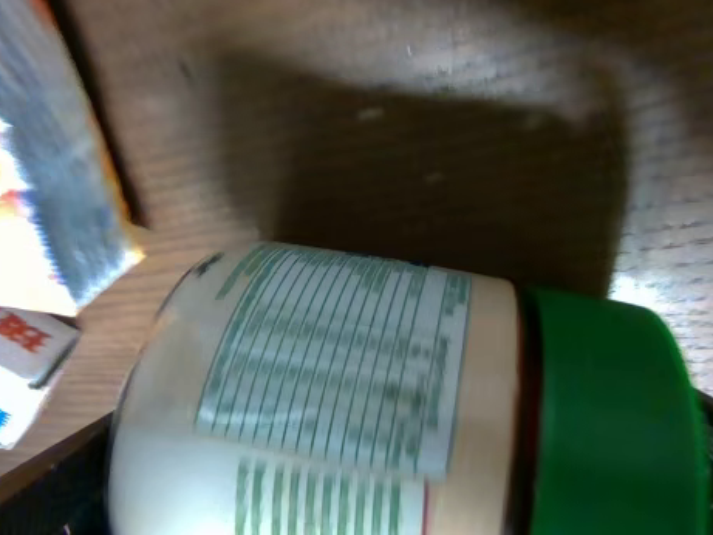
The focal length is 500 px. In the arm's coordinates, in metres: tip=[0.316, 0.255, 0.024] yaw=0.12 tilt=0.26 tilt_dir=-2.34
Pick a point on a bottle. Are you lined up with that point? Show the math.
Bottle: pixel (336, 396)
Spot straight below the gripper: (424, 310)
Error right in the picture ~ -0.005 m
Error up in the picture ~ 0.026 m (measured in the arm's xy plane; from this camera angle, the point appears below the landing spot)
Picture right, in the arm's axes = (cos(yaw), sin(yaw)) = (cos(0.12), sin(0.12)) = (0.993, 0.120)
Picture up, in the arm's axes = (-sin(yaw), cos(yaw)) = (-0.120, 0.993)
Move = error right * picture right + error up * picture up = -0.005 * (0.993, 0.120) + 0.026 * (-0.120, 0.993) = (-0.008, 0.025) m
New position = tip + move = (0.316, 0.255) + (-0.008, 0.025) = (0.308, 0.280) m
Distance to move = sqrt((-0.008)**2 + 0.025**2) = 0.026 m
Lined up (within 0.02 m)? 0.026 >= 0.02, so no
